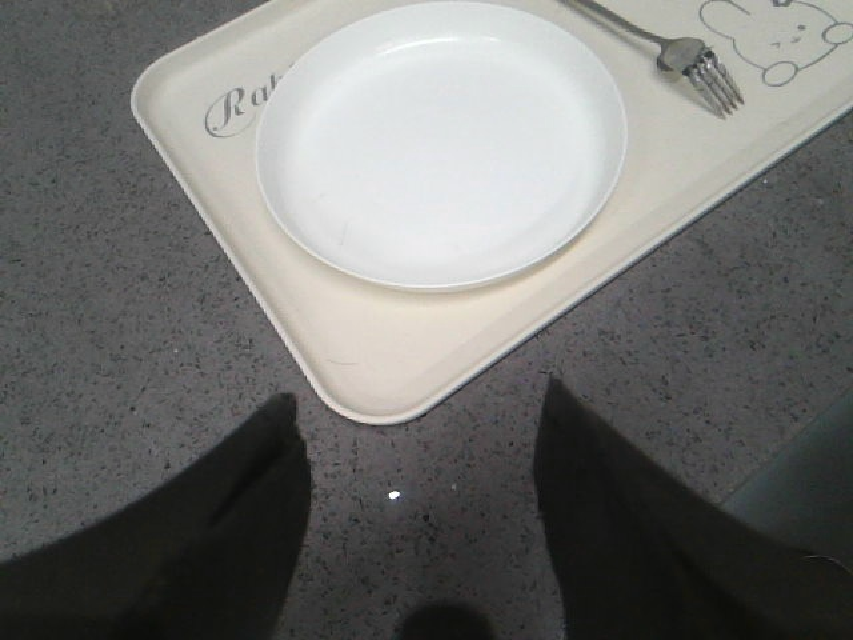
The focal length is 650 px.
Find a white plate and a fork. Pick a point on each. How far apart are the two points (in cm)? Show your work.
White plate: pixel (443, 143), depth ≈ 34.1 cm
Fork: pixel (688, 56), depth ≈ 34.9 cm
Gap in the image plane ≈ 13.8 cm
Depth gap = 34.9 - 34.1 = 0.8 cm
Straight-line distance = √(gap in the image plane² + depth gap²) = √(13.8² + 0.8²) = 13.8 cm
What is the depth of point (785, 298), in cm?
28.3
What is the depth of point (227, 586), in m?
0.081
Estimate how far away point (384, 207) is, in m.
0.324
